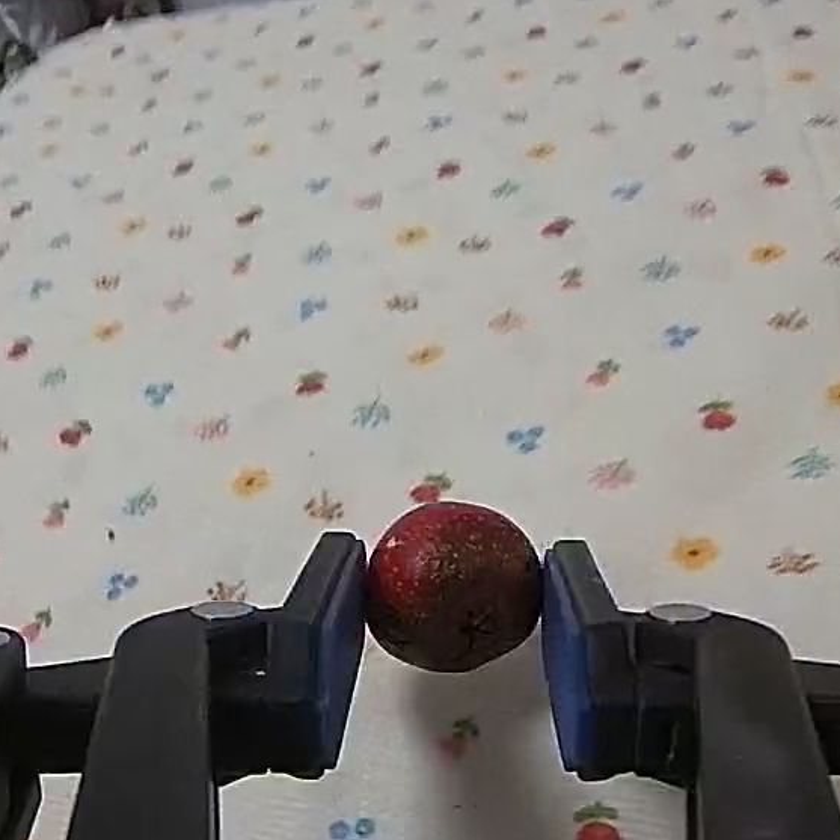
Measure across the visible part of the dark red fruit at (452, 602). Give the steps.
Real span ≈ 2.1 cm
Opposite edges: (449, 672), (457, 503)
Apparent span = √((457 − 449)² + (672 − 503)²) = 169 px
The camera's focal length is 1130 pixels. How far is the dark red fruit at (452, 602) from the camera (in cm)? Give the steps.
Depth = focal length × real span / apparent span = 1130 × 2.1 / 169 = 14.0 cm
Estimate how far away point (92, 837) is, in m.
0.061
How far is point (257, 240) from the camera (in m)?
0.303
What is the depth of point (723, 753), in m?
0.074
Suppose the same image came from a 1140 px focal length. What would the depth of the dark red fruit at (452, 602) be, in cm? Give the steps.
Depth = focal length × real span / apparent span = 1140 × 2.1 / 169 = 14.2 cm
